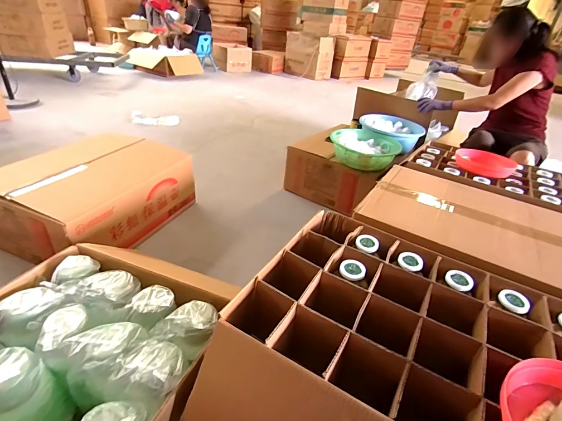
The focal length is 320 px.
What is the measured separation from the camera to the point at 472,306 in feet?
2.281

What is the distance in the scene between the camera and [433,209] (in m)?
0.989

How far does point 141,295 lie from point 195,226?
67.3 cm

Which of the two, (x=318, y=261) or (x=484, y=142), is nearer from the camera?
(x=318, y=261)

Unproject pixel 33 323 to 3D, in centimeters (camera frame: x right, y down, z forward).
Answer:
(-54.5, 24.9, 72.1)

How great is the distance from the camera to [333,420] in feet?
1.623

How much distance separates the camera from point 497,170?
1.289m

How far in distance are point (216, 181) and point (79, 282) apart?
3.748ft

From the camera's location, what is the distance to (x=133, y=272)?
2.951ft

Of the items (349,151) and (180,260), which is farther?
(349,151)

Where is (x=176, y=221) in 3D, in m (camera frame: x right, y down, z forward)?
(-0.472, 0.049, 1.458)

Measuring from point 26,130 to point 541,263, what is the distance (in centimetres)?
276.5

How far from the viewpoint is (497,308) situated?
0.691 metres

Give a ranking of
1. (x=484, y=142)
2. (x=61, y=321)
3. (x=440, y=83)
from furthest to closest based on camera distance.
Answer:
(x=440, y=83), (x=484, y=142), (x=61, y=321)

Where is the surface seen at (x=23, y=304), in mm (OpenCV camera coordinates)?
(-578, 211, 737)

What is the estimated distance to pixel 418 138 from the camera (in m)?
1.840

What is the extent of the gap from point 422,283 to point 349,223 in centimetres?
26.2

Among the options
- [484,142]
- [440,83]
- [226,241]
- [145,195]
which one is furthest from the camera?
[440,83]

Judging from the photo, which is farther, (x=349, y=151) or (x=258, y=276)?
(x=349, y=151)

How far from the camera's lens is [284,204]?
1767 mm

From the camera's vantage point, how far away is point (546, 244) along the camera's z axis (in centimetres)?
86.9

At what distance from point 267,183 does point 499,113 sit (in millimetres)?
1538

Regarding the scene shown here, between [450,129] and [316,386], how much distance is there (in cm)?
247.1
